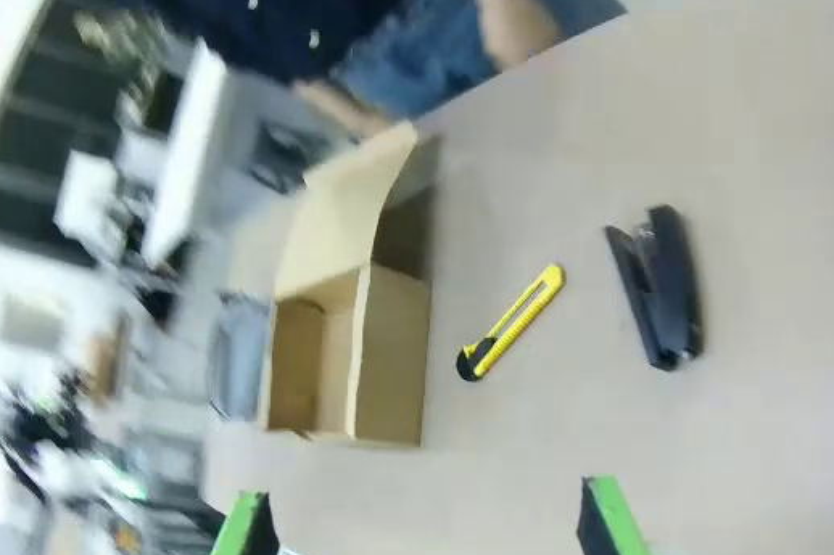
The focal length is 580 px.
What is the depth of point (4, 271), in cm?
494.1
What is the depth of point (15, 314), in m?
4.99
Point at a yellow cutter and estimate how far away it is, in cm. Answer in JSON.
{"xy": [475, 359], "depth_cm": 55.6}
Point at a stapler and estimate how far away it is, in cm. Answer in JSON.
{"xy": [654, 261], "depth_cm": 39.2}
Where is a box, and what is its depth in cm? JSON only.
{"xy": [379, 314], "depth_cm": 60.0}
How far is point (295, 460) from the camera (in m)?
0.84
